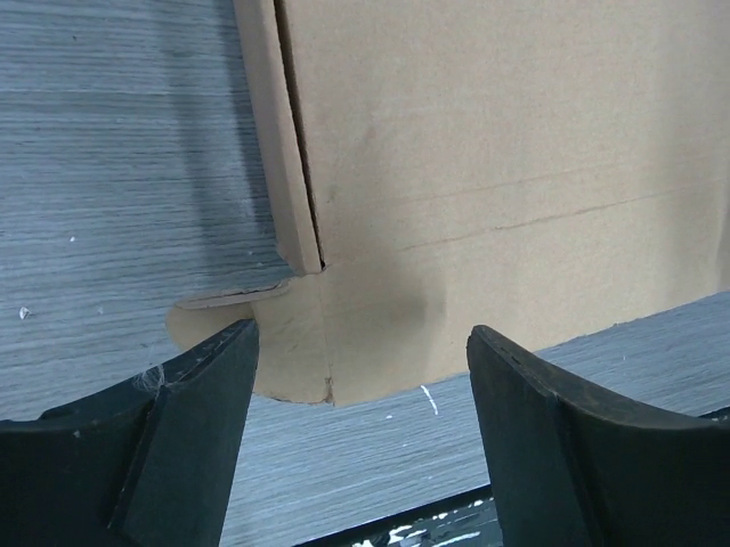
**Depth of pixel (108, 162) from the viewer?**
Depth: 6.7 in.

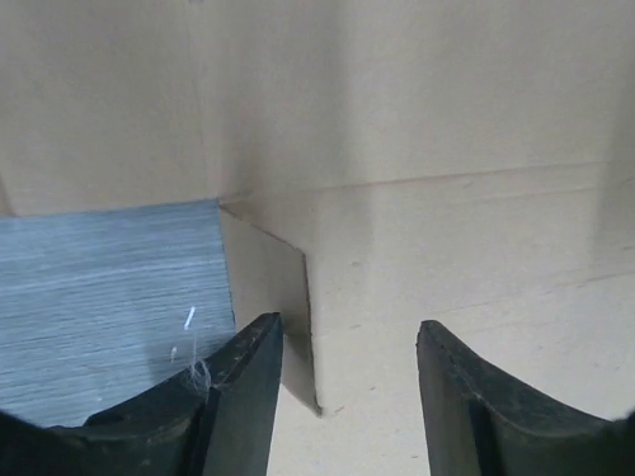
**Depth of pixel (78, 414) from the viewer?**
Depth: 8.0 in.

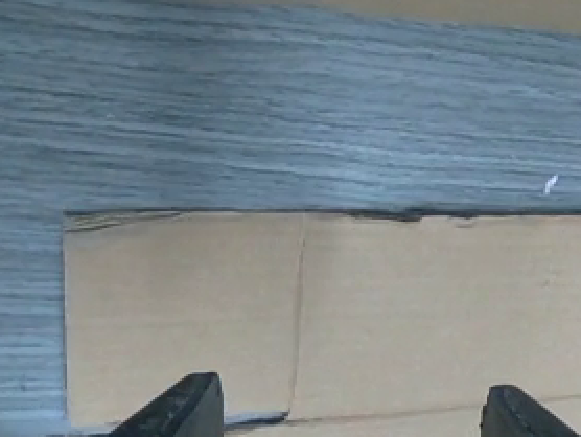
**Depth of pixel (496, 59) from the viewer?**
Depth: 8.8 in.

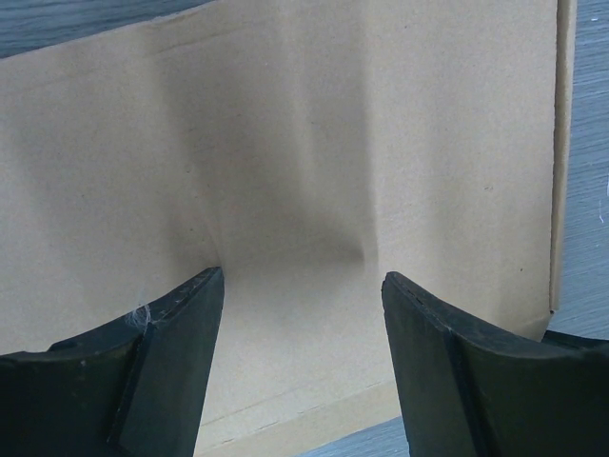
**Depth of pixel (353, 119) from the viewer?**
Depth: 5.9 in.

